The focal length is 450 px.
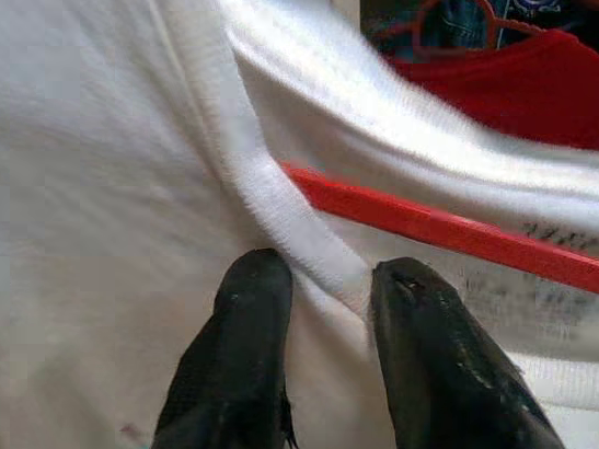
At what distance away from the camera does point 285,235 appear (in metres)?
0.095

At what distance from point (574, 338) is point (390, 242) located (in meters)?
0.049

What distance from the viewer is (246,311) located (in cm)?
7.5

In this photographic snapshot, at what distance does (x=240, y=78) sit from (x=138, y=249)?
51 millimetres

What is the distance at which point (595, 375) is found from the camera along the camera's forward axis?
10.3cm

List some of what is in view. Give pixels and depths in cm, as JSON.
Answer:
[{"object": "white shirt", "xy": [61, 185], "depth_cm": 11.0}]

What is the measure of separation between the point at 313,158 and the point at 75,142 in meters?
0.054

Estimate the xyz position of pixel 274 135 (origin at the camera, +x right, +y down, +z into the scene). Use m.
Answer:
(-0.006, -0.020, 0.101)

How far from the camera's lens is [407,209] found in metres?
0.096

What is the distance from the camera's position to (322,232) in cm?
9.9

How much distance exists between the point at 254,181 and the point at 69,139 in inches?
1.74

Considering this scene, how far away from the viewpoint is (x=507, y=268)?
103 millimetres

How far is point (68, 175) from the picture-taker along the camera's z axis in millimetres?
107

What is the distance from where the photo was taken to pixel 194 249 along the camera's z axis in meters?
0.106

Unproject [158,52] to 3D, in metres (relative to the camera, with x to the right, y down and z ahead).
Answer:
(-0.027, -0.033, 0.085)
